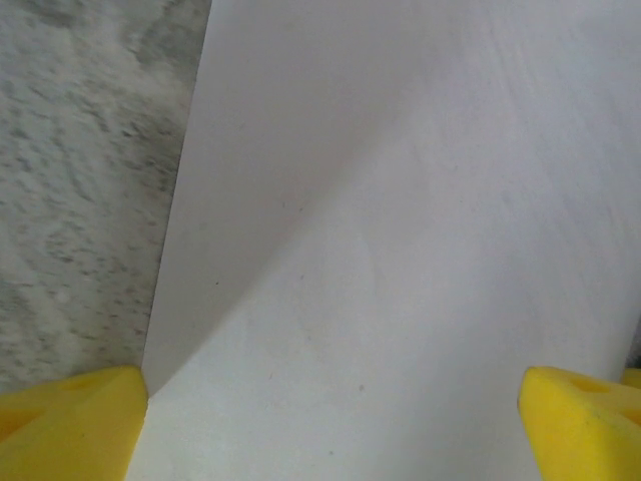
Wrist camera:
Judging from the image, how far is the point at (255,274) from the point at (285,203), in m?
0.020 m
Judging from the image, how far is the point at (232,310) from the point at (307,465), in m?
0.058 m
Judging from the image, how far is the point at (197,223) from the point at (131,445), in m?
0.053 m
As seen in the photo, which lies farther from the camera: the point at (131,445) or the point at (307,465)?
the point at (307,465)
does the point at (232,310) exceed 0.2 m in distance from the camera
nope
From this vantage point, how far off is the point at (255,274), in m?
0.104 m
